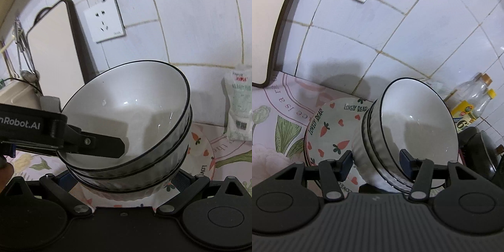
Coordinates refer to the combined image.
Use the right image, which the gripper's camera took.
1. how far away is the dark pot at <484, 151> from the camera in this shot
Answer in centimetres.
The dark pot at <484, 151> lies at roughly 44.0 centimetres from the camera.
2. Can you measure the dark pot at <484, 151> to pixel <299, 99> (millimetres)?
The real-world distance between the dark pot at <484, 151> and pixel <299, 99> is approximately 609 millimetres.
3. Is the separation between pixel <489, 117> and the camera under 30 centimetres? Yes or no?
no
